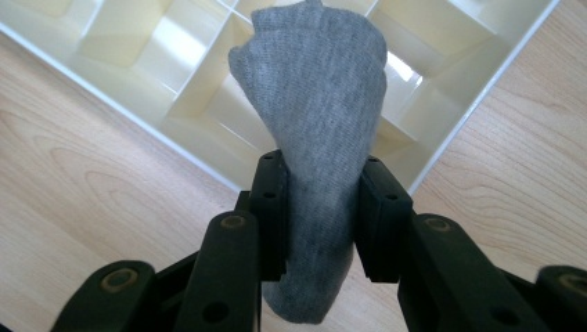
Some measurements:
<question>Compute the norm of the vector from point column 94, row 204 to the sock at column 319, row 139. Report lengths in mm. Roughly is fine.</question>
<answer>204mm</answer>
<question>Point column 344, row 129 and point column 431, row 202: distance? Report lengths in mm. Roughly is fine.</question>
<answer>152mm</answer>
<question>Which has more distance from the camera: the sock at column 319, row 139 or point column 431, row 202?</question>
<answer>point column 431, row 202</answer>
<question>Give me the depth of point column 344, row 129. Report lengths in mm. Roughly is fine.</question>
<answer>81mm</answer>
